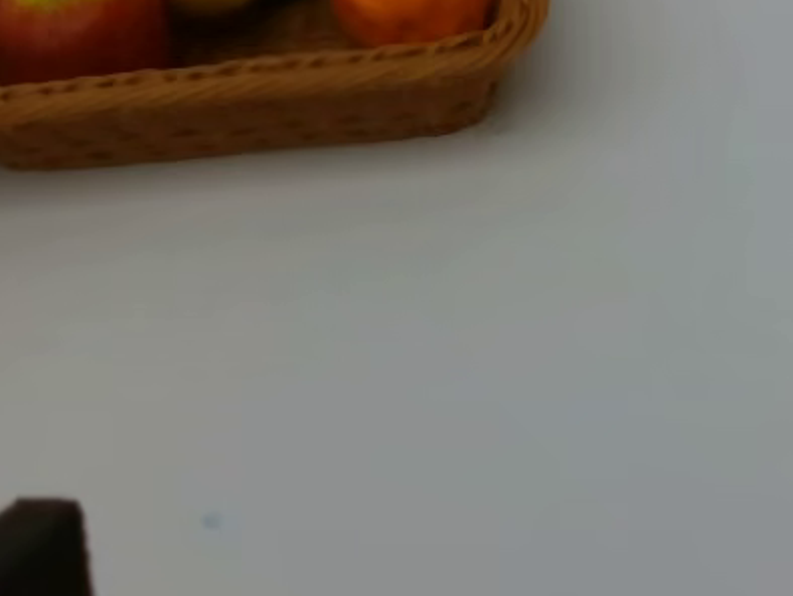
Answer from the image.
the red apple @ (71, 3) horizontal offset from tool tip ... 17.8cm to the left
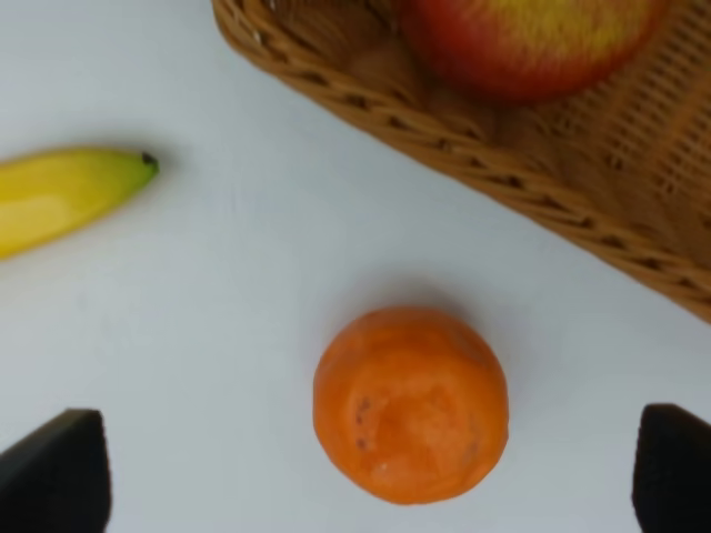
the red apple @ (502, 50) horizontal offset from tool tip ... 3.4cm to the right
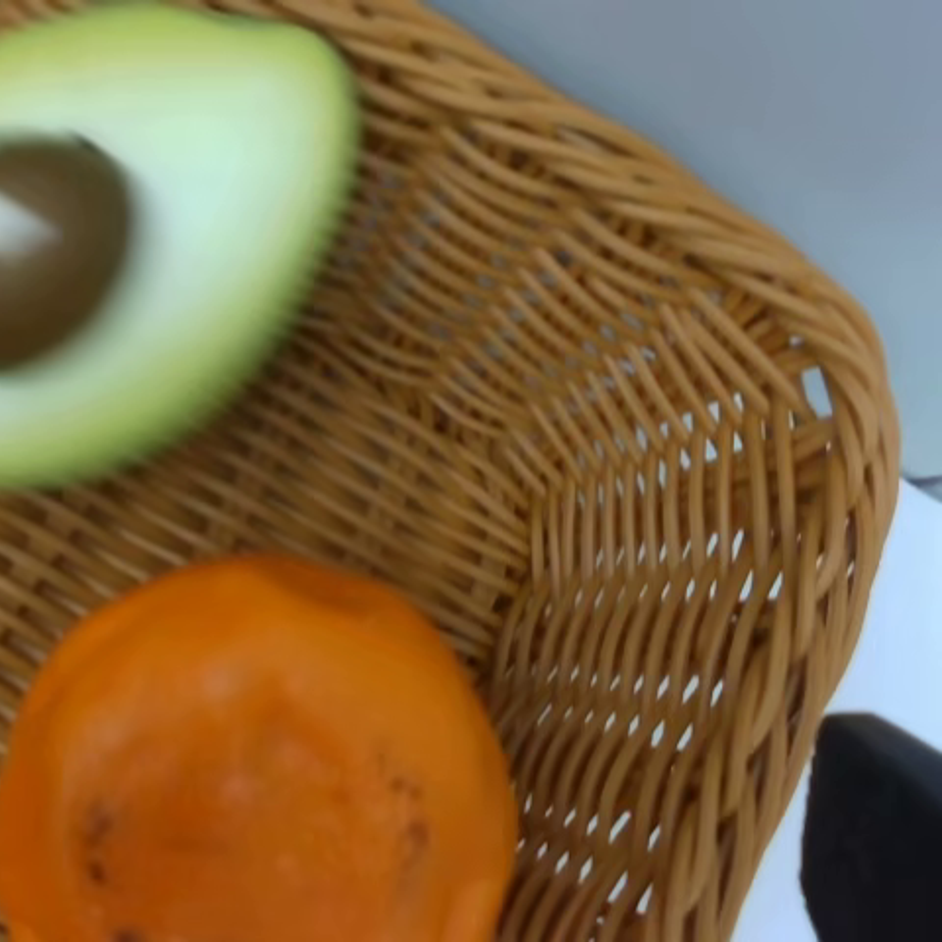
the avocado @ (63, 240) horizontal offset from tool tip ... 3.9cm to the left
